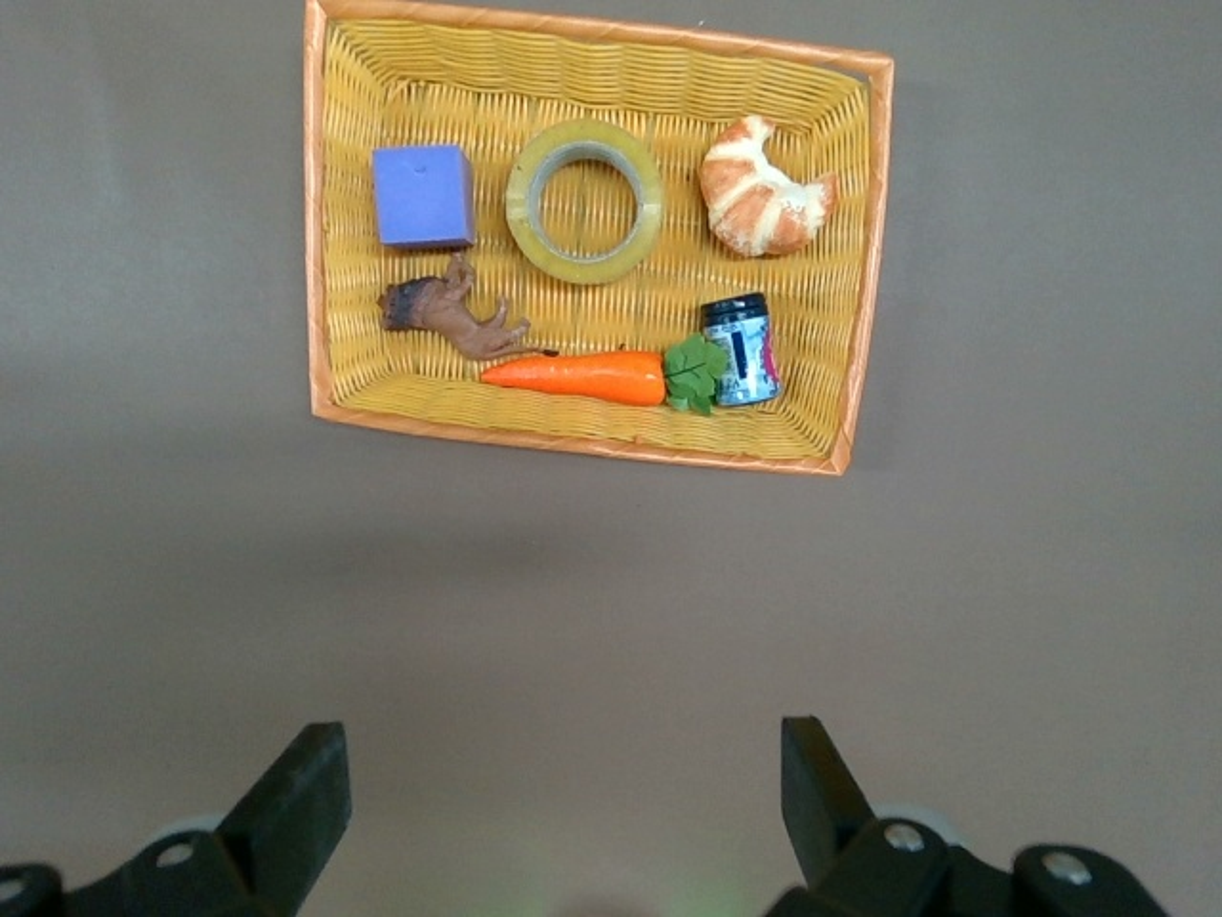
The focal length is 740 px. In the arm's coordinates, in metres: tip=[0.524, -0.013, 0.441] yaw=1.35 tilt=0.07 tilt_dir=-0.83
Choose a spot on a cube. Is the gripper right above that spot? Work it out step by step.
Cube: at (422, 182)
Where the gripper would land: (617, 451)
Gap right in the image ≈ -0.130 m
Gap up in the image ≈ 0.189 m
Image right, in the arm's axes = (cos(yaw), sin(yaw)) = (cos(1.35), sin(1.35)) = (0.219, 0.976)
Image up, in the arm's axes = (-sin(yaw), cos(yaw)) = (-0.976, 0.219)
Move = gap right × image right + gap up × image up = -0.130 × (0.219, 0.976) + 0.189 × (-0.976, 0.219) = (-0.213, -0.085) m
Target = tip + move = (0.524, -0.013) + (-0.213, -0.085) = (0.311, -0.098) m
Distance to move = √((-0.213)² + (-0.085)²) = 0.229 m
Lined up (within 0.02 m)? 0.229 ≥ 0.02, so no
